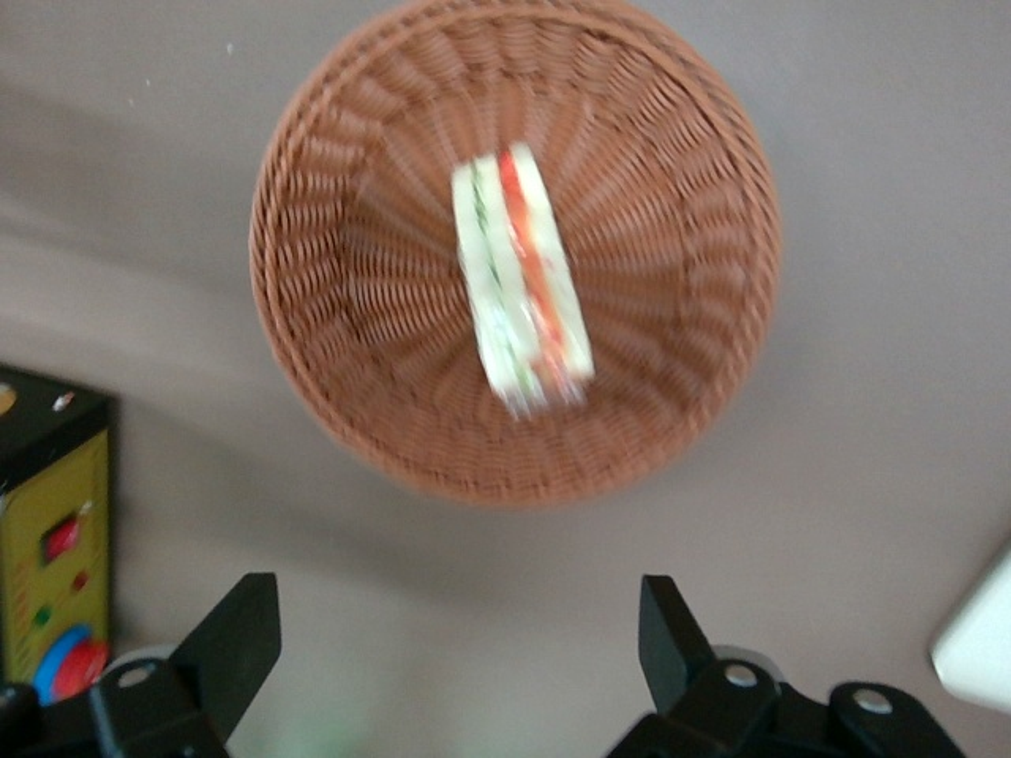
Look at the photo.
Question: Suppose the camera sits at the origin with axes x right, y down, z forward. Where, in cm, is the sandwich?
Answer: (0.6, -5.6, 30.5)

